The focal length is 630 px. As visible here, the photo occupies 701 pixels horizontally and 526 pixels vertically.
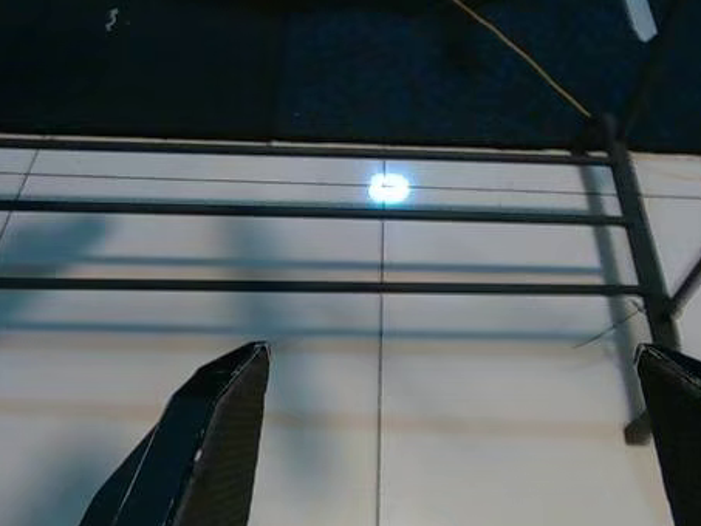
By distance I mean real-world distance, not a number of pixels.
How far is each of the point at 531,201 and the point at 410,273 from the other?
236 mm

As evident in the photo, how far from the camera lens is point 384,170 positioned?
1.014 m

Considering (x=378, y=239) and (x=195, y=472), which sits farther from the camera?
(x=378, y=239)

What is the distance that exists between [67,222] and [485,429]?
680mm

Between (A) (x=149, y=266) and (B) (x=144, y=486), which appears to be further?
(A) (x=149, y=266)

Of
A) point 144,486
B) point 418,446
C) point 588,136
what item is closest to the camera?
point 144,486

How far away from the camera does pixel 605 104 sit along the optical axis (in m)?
1.110

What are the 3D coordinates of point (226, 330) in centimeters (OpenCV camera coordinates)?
(-16.7, 9.0, 86.1)

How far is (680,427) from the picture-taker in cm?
9.3

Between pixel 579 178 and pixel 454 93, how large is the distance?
0.278 meters

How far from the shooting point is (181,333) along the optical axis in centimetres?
85.7

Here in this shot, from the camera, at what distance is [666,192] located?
1013 millimetres

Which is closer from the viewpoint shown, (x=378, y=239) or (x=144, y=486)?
(x=144, y=486)

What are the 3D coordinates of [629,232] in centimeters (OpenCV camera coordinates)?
(41.8, -4.7, 90.5)

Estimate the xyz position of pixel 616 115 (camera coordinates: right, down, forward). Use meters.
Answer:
(0.477, -0.266, 1.083)

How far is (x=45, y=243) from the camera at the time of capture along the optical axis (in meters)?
0.951

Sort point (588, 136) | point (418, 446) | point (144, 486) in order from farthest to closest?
point (588, 136) → point (418, 446) → point (144, 486)

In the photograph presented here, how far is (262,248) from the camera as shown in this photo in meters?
0.934

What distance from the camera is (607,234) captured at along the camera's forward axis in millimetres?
925

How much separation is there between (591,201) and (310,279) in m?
0.461

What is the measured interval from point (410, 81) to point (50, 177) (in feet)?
2.041

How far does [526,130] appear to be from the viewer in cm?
105.4

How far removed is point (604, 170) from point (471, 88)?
0.932 feet
